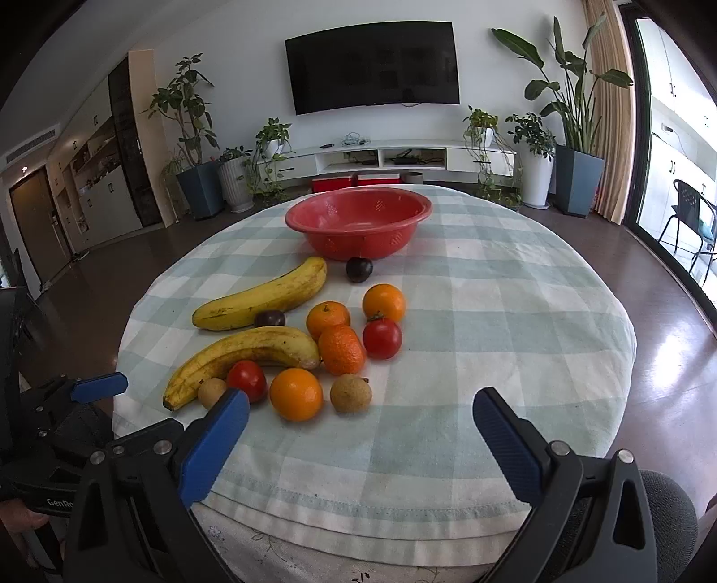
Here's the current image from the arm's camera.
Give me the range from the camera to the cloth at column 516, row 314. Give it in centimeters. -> 24.0 centimeters
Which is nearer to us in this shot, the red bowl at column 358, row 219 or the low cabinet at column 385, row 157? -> The red bowl
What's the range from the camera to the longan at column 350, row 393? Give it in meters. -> 0.174 meters
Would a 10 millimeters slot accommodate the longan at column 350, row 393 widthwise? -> Nope
